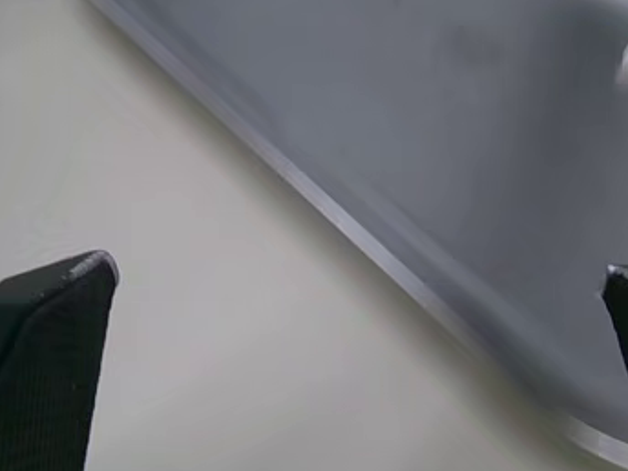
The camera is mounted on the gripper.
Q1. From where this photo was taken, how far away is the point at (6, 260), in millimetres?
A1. That's 220 mm.

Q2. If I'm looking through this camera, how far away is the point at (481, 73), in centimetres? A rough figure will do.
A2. Approximately 26 cm.

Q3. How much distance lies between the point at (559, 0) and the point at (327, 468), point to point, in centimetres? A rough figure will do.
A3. Looks like 21 cm.

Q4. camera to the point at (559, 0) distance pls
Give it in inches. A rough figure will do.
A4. Approximately 11 in.

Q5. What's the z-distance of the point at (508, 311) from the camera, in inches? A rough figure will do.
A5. Estimated at 7 in.

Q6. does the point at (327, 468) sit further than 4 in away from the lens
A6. Yes

